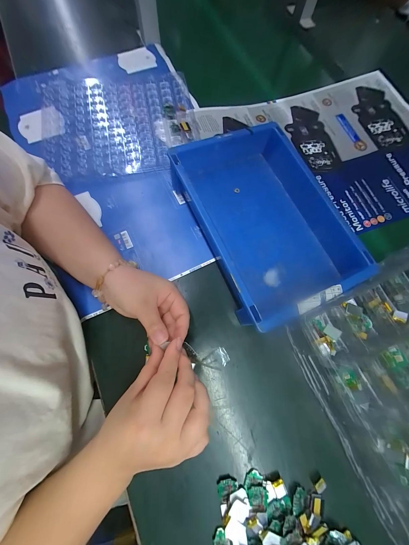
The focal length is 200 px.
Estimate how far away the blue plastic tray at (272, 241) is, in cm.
32.1
